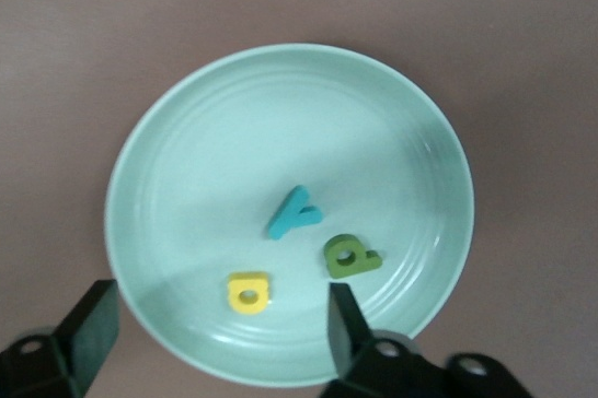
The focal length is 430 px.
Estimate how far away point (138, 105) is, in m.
0.236
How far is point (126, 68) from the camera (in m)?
0.231
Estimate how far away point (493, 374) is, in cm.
9.7
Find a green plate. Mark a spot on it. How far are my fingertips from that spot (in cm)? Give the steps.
Where the fingertips would meet: at (225, 297), depth ≈ 16.4 cm
Green plate: at (271, 119), depth ≈ 23.4 cm
Forward = object depth - fingertip depth = 23.4 - 16.4 = 7.0 cm
Right of the fingertips ≈ 2.0 cm
Down from the fingertips ≈ -7.3 cm
Distance = √(forward² + right² + down²) = √(7.0² + 2.0² + (-7.3)²) = 10.3 cm
